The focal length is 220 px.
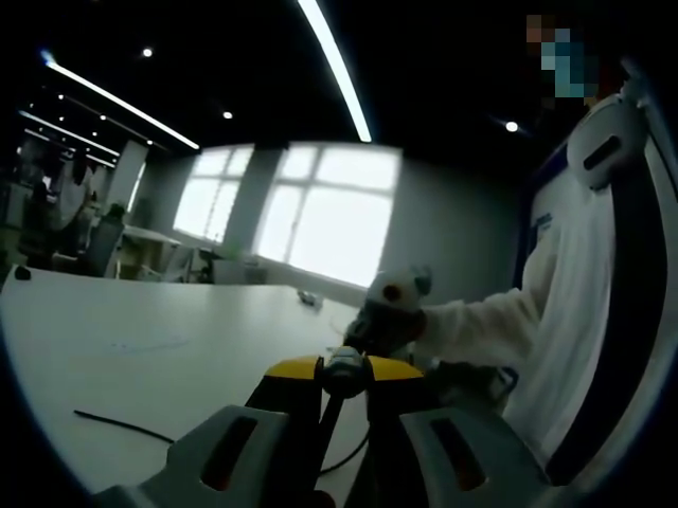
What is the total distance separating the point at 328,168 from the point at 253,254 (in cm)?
152.0

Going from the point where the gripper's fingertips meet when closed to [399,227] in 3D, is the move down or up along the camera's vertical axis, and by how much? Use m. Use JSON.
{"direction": "up", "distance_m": 0.368}

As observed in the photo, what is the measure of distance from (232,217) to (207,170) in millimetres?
1319

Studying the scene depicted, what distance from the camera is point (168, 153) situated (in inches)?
150.21

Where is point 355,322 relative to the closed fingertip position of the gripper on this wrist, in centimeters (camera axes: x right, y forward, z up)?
(1.5, 18.3, -3.4)

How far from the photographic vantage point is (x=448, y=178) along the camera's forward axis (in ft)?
7.544

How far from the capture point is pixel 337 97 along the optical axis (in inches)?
85.11

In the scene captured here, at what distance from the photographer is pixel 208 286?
1.218 meters

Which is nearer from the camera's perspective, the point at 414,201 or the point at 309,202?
the point at 414,201

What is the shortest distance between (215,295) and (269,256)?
1.812m

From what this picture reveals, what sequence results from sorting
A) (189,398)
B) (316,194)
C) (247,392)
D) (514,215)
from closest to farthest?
(189,398)
(247,392)
(514,215)
(316,194)

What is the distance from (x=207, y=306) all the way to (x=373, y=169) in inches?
92.43

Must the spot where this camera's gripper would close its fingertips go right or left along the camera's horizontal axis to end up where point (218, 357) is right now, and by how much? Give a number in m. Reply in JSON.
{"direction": "left", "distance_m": 0.363}

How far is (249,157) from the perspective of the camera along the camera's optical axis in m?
3.095

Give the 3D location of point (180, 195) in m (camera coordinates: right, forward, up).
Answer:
(-3.220, 3.501, 1.190)

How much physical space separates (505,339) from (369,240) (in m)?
2.262

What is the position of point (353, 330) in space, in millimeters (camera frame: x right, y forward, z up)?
(15, 287, -101)

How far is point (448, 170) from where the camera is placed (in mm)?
2303

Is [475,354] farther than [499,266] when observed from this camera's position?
No

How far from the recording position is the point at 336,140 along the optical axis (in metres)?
2.754

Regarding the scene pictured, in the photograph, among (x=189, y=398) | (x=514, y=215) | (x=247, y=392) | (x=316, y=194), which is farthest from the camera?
(x=316, y=194)

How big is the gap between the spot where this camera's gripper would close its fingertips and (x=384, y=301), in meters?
0.192

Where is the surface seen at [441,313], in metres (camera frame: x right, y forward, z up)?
(0.170, 0.349, -0.101)

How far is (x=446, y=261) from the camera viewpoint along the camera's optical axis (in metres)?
2.237

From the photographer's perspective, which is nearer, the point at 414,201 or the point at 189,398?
the point at 189,398

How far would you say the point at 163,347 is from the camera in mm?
433

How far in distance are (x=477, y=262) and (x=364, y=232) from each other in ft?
4.379
